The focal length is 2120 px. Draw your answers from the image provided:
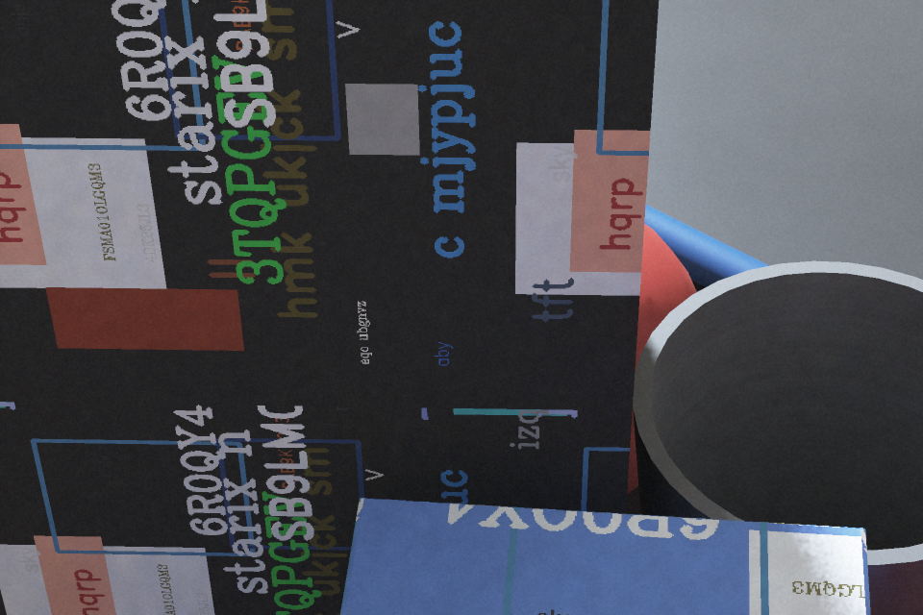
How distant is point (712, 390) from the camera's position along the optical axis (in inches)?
15.35

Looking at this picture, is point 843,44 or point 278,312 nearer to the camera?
point 278,312

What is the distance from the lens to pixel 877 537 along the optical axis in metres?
0.414

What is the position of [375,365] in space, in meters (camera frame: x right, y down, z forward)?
(-0.013, 0.009, 0.315)

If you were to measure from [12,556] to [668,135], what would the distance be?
0.283m

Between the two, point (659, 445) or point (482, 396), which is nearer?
point (482, 396)

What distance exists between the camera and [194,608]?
0.357 m

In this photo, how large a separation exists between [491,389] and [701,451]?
0.090 m

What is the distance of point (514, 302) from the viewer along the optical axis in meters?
0.306

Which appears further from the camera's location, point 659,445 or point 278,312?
point 659,445

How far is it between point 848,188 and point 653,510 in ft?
0.753

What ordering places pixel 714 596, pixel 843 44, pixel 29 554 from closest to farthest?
pixel 714 596
pixel 29 554
pixel 843 44

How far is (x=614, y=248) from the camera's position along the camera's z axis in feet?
0.977

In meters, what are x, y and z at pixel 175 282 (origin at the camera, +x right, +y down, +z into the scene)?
(-0.041, -0.004, 0.305)

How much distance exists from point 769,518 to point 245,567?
0.389 ft

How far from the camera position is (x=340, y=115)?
0.928 feet

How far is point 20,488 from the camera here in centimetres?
33.7

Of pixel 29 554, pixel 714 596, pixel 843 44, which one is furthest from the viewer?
pixel 843 44

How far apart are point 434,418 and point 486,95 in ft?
0.206

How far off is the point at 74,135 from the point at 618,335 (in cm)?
8.4

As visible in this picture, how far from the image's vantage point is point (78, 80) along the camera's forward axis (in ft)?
0.919

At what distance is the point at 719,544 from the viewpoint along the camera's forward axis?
30.8cm

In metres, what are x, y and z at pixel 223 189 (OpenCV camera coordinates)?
(-0.033, -0.016, 0.292)
